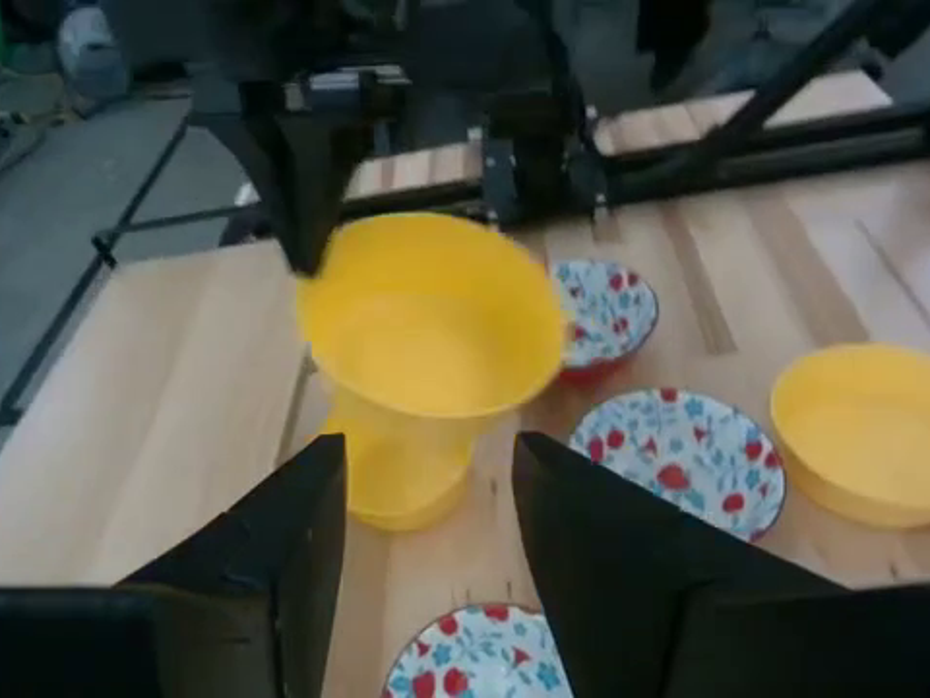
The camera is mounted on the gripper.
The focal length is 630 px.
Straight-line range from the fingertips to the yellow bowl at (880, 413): 443 millimeters.
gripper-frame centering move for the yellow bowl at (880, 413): 322 millimeters to the right, 122 millimeters down.
